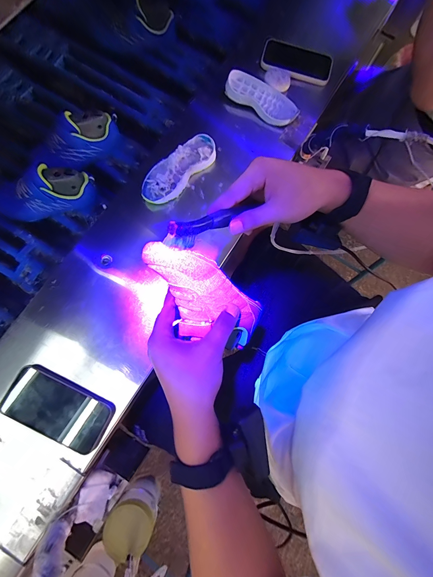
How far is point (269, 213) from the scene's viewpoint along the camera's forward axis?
29.6cm

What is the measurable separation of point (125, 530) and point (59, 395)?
0.233 meters

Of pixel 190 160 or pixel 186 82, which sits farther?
pixel 186 82

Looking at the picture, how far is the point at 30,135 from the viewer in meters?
0.577

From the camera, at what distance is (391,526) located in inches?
7.09

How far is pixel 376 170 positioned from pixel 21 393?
931mm

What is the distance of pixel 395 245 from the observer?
0.374 meters

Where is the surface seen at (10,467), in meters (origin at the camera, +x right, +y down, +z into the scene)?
(-0.316, 0.276, 0.405)

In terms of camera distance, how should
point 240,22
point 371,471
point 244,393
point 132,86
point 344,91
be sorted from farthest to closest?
point 344,91 > point 240,22 > point 132,86 > point 244,393 > point 371,471

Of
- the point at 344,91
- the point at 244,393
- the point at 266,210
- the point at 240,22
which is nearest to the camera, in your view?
the point at 266,210

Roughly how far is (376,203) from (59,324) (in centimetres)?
52.7

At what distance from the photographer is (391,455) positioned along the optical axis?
0.208m

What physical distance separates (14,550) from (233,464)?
384 mm

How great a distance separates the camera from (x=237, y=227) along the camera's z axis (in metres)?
0.297

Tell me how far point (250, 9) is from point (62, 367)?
3.228ft

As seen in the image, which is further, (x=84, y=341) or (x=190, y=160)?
(x=190, y=160)

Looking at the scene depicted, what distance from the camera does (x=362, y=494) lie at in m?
0.208

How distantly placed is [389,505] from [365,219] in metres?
0.316

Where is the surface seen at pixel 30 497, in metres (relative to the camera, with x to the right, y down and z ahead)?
(-0.283, 0.318, 0.402)

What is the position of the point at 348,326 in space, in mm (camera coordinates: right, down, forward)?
(223, 65, 446)

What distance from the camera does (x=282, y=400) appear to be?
0.407 meters

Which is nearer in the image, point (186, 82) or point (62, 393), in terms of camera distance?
point (62, 393)

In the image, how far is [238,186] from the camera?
287 mm
